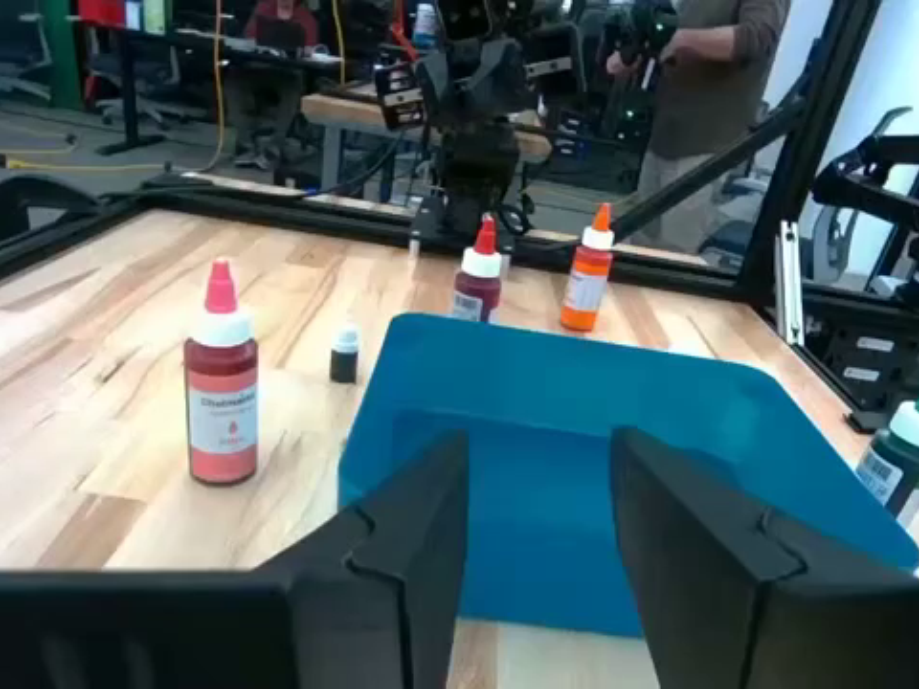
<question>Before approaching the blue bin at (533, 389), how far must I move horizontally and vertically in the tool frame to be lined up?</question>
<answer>0.7 inches right, then 4.5 inches down</answer>
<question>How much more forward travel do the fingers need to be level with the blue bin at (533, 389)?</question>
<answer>around 11.5 inches</answer>
